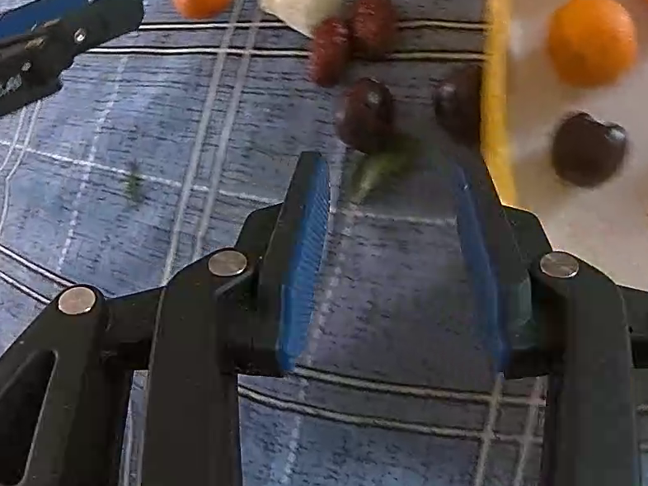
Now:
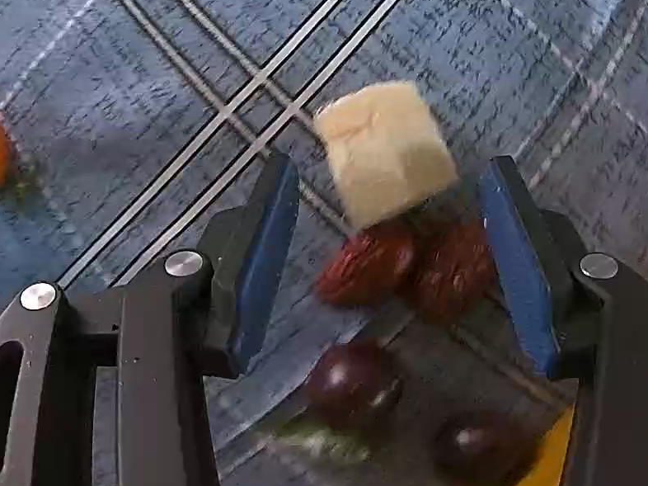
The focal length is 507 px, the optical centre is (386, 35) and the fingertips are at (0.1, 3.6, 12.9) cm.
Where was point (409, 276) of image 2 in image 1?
[348, 36]
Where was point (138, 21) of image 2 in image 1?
[153, 53]
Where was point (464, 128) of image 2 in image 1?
out of view
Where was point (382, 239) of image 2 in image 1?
[323, 26]
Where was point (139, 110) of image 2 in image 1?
[175, 85]
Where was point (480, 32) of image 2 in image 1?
out of view
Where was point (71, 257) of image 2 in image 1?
[178, 195]
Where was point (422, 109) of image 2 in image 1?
out of view
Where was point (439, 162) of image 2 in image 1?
out of view
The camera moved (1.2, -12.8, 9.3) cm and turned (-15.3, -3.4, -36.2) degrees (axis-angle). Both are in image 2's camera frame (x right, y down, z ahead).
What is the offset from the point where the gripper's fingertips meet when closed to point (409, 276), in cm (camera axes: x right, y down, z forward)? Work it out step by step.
Match in image 1: (348, 36)
Lens distortion: large, but it mostly cancels out here
With the camera's turn undone = (348, 36) rotated by (15.3, 3.4, 36.2) degrees = (425, -108)
Disparity in y = -108 − 276 = -384 px
Pixels from centre = -108 − 35 = -143 px
Depth = (focal length × move down − pixels from centre × move ahead) / disparity = (507 × (-12.8) − (-143) × 9.3) / (-384) = (-6489.6 − (-1329.9)) / (-384) = -5159.7 / (-384) = 13.4 cm
Right of the camera ≈ 0.6 cm
Down from the camera ≈ 6.9 cm
From the fingertips = (right, down, depth) − fingertips = (0.6, 6.9, 13.4) − (0.1, 3.6, 12.9) = (0.5, 3.3, 0.5) cm
Between the fingers? no
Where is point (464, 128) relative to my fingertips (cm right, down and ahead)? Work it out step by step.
Match in image 1: out of view, so can't triangulate
Depth ≈ 15.0 cm
Right of the camera = (x − centre x) × depth / focal length = (464 − 386) × 15.0 / 507 = 2.3 cm
Down from the camera = (y − centre y) × depth / focal length = (128 − 35) × 15.0 / 507 = 2.8 cm
From the fingertips = (right, down, depth) − fingertips = (2.3, 2.8, 15.0) − (0.1, 3.6, 12.9) = (2.2, -0.8, 2.1) cm
Between the fingers? no
